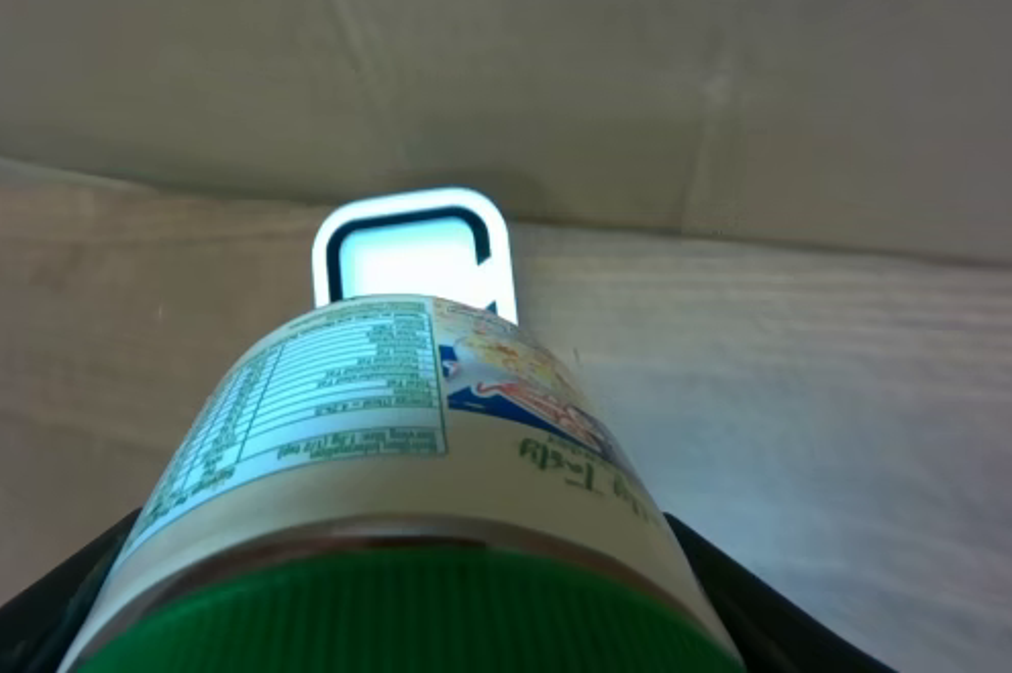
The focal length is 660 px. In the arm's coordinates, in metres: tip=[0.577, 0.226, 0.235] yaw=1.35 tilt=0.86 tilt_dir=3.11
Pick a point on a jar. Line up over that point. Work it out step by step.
Jar: pixel (380, 429)
Going straight down, the gripper lands at: (413, 545)
Offset right in the picture ≈ 0.003 m
Offset up in the picture ≈ 0.010 m
Picture right, in the arm's axes = (cos(yaw), sin(yaw)) = (cos(1.35), sin(1.35)) = (0.219, 0.976)
Picture up, in the arm's axes = (-sin(yaw), cos(yaw)) = (-0.976, 0.219)
Move = offset right · picture right + offset up · picture up = 0.003 · (0.219, 0.976) + 0.010 · (-0.976, 0.219) = (-0.009, 0.005) m
Target = tip + move = (0.577, 0.226) + (-0.009, 0.005) = (0.568, 0.231) m
Distance to move = √((-0.009)² + 0.005²) = 0.010 m
Lined up already (within 0.02 m)? 0.010 < 0.02, so yes
